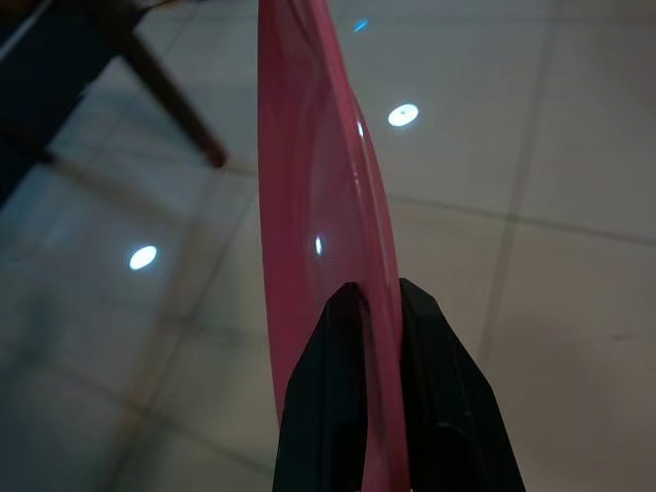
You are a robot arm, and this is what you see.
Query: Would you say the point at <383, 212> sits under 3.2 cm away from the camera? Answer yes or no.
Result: No
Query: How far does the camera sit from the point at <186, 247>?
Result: In this image, the depth of the point at <186, 247> is roughly 87.8 cm.
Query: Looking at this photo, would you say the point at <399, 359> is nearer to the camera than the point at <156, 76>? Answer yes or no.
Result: Yes
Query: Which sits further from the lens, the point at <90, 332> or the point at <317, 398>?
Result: Out of the point at <317, 398> and the point at <90, 332>, the one further from the camera is the point at <90, 332>.
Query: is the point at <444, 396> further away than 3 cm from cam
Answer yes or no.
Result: Yes
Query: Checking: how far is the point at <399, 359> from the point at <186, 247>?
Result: The distance from the point at <399, 359> to the point at <186, 247> is 86.3 cm.
